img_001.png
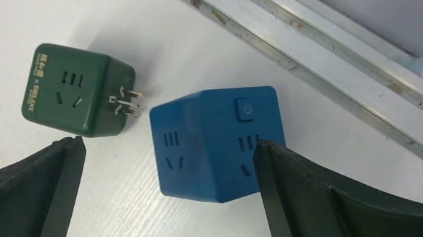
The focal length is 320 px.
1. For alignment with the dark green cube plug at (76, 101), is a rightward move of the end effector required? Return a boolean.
false
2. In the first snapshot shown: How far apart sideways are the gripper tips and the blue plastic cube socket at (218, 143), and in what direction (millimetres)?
right 25
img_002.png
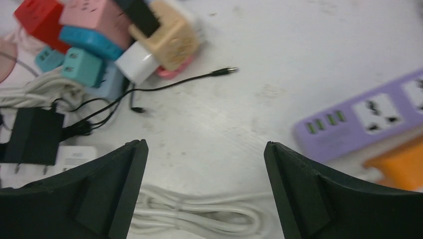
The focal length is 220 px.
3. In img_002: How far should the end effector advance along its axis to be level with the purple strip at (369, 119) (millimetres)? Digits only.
56
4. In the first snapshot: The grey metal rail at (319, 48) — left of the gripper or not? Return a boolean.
false
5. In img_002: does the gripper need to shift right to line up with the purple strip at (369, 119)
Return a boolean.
true
